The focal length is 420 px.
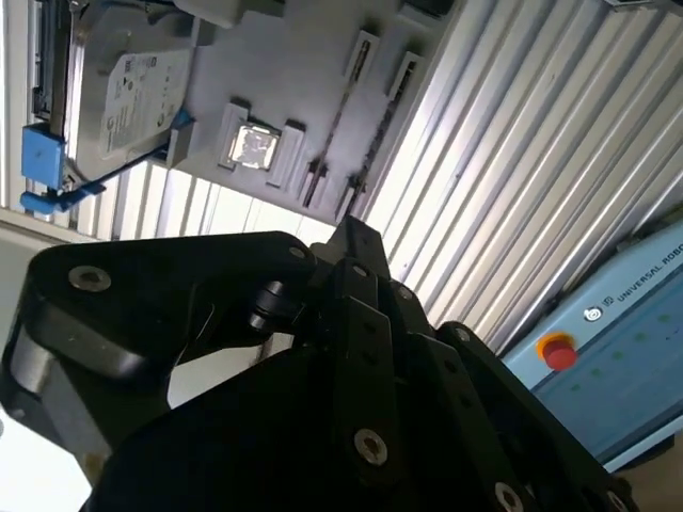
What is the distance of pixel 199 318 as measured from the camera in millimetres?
91

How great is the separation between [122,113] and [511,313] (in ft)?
1.280

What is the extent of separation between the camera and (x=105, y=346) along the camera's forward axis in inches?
2.57

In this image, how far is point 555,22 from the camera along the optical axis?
31.3cm

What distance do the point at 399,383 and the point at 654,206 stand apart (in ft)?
1.323

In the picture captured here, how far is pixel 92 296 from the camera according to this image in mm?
70

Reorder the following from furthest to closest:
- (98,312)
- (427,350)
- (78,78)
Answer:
(78,78) → (427,350) → (98,312)

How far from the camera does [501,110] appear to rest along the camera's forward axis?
0.344 metres

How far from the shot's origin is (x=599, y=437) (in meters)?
0.481

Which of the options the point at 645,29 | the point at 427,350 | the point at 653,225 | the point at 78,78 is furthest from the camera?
the point at 653,225

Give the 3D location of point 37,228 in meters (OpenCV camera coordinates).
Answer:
(-0.293, -0.026, 0.403)

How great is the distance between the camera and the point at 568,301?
0.403m

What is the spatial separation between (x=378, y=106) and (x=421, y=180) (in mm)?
77

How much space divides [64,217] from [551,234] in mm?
460

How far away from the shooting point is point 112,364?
0.216 feet

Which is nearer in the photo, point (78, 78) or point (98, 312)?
point (98, 312)

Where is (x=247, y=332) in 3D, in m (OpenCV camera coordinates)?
(-0.023, 0.019, 0.105)

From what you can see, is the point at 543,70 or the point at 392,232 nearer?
the point at 543,70

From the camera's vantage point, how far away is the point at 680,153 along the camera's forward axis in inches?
14.05

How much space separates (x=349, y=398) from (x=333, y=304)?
3.5 cm

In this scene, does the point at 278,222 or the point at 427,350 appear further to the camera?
the point at 278,222

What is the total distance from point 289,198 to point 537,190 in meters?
0.221

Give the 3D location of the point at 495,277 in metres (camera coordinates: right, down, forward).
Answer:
(0.154, 0.023, 0.420)
